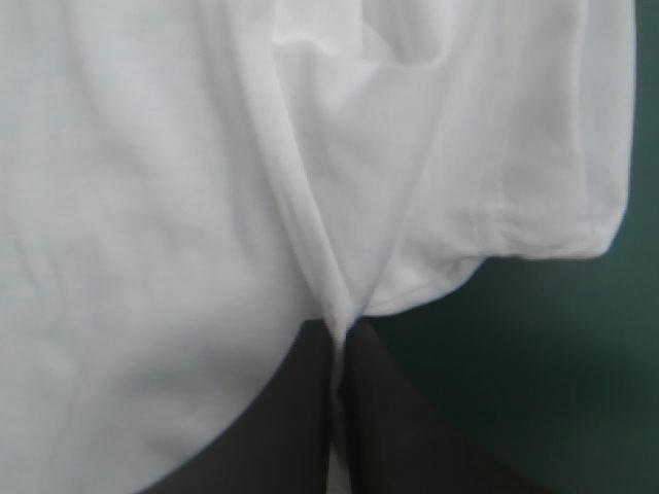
point-to-point distance the spot at (582, 384)–the spot at (552, 125) (millimeters) = 64
the spot at (282, 95) z-depth (millimeters) = 125
the spot at (44, 77) depth value (millimeters) = 137
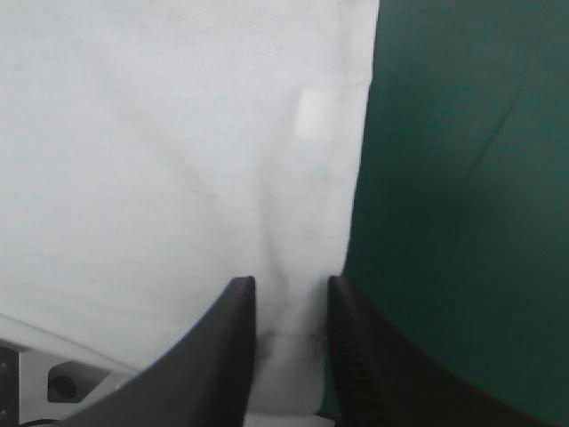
point-to-point distance the spot at (524, 182)–the spot at (426, 242) (millimeters) = 40
the spot at (524, 182) z-depth (millimeters) = 156
the spot at (310, 211) depth value (millimeters) = 143
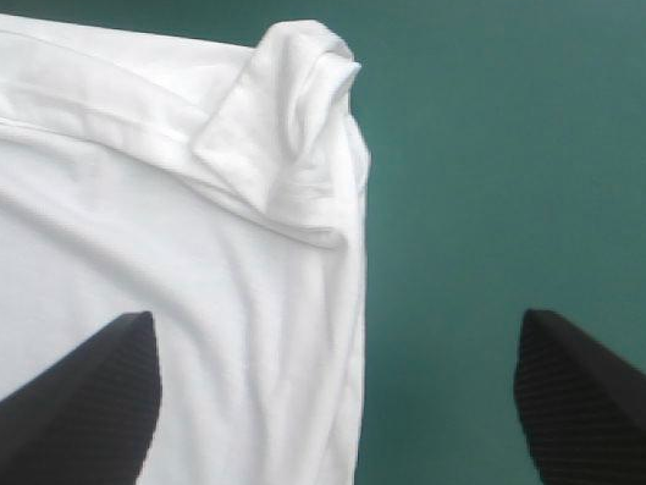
point-to-point distance the spot at (426, 277)–the spot at (587, 139) (millimeters) = 121
the spot at (265, 158) z-depth (millimeters) = 339
the spot at (34, 183) depth value (millimeters) = 347
